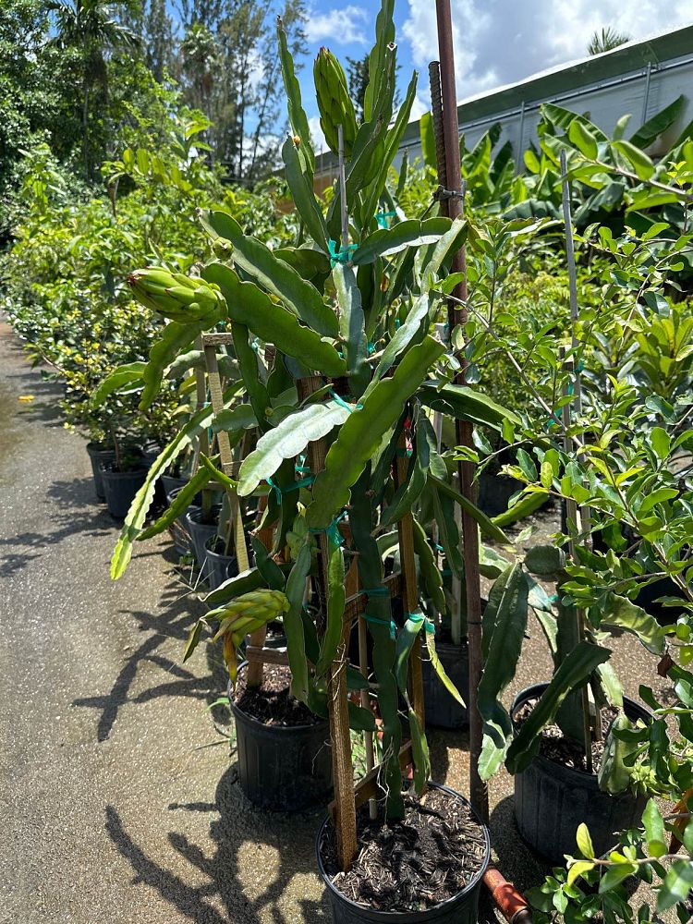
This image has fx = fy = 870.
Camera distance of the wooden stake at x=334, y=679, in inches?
57.5 in

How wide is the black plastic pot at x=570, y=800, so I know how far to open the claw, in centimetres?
25.1 cm

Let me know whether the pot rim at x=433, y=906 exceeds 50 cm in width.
no

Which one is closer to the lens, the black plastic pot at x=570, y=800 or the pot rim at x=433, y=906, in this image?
the pot rim

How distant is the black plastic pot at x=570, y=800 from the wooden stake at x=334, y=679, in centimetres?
56.4 cm

